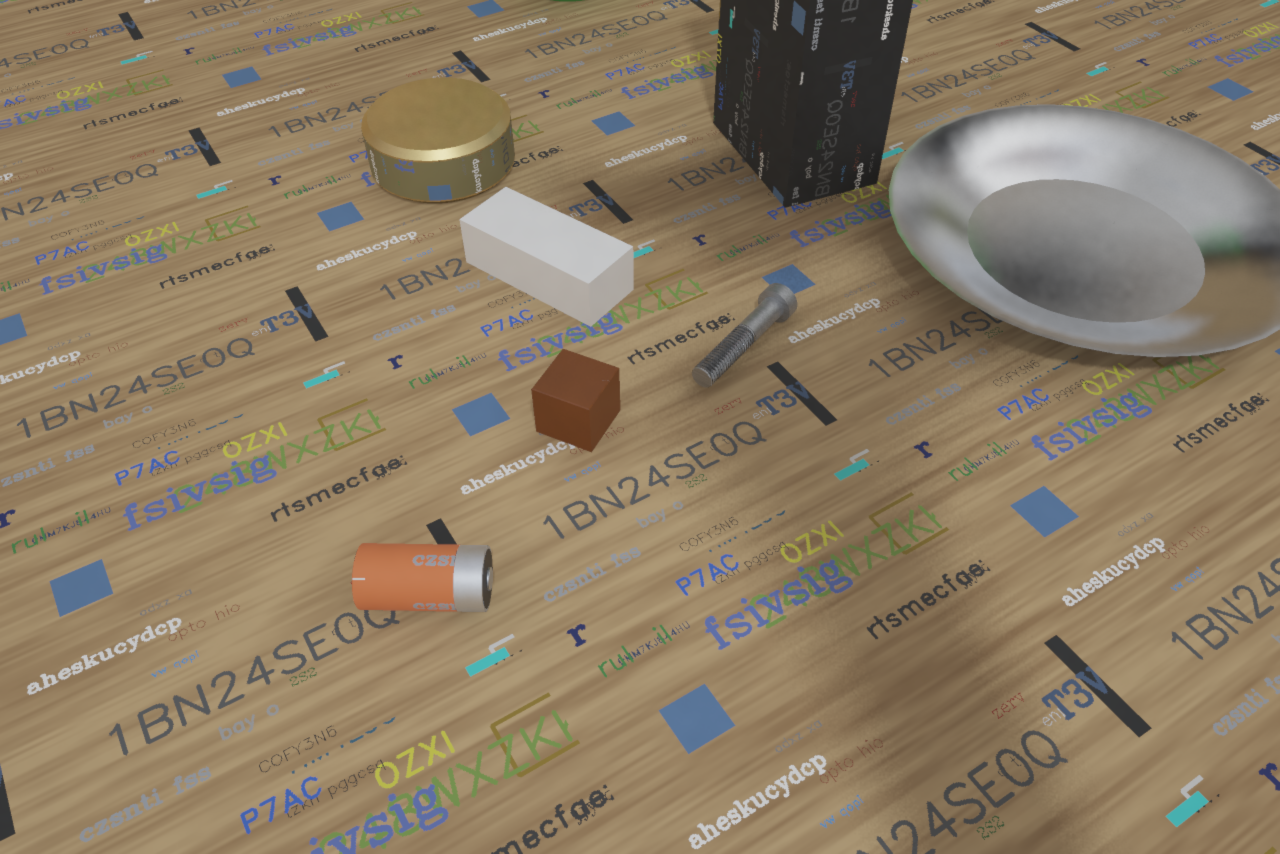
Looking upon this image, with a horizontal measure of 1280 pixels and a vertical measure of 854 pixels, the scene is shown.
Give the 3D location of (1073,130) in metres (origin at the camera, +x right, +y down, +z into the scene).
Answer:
(0.254, -0.174, 0.609)

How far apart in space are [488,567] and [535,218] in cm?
20.9

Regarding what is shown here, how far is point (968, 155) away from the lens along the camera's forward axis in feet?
1.960

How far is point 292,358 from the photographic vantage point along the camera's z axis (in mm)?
509

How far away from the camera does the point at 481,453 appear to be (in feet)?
1.533

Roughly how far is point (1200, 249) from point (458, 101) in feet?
1.371

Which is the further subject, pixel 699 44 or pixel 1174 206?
pixel 699 44

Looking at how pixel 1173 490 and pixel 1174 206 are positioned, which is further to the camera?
pixel 1174 206

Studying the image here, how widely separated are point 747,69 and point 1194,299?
26.5 cm

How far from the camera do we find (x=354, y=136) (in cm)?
63.9

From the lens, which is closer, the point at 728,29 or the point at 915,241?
the point at 915,241

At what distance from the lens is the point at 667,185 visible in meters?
0.604

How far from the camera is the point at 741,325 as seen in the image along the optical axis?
502mm

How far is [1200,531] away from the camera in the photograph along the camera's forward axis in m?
0.437

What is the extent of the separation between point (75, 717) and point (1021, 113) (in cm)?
57.0

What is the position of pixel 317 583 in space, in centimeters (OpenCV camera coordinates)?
(-13.1, 6.3, 42.1)

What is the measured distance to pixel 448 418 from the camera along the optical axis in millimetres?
481
